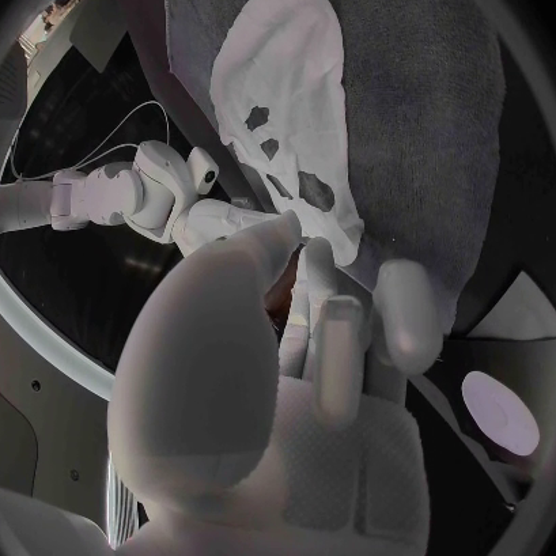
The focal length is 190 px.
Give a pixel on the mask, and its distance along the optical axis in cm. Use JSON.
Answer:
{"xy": [291, 106], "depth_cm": 10.6}

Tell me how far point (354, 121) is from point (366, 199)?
0.05 meters

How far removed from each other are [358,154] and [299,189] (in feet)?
0.30

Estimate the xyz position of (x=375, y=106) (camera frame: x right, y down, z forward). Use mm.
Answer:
(47, -64, 66)

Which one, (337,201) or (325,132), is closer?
(325,132)

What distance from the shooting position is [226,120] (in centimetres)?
18.5

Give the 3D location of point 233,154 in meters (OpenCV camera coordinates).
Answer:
(-0.072, -0.167, 0.276)

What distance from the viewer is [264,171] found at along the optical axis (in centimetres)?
20.2

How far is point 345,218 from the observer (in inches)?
5.78

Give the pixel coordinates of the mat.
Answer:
(443,127)

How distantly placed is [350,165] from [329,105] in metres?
0.04

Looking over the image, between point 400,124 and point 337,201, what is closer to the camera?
point 400,124

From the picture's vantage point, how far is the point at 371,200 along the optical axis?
0.11 metres

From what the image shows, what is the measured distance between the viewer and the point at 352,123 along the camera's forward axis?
0.274ft

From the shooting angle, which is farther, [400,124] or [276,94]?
[276,94]

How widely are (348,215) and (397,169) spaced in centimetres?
6.3

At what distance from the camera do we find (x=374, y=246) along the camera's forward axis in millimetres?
145

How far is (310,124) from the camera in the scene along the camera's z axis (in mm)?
107

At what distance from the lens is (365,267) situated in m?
0.18
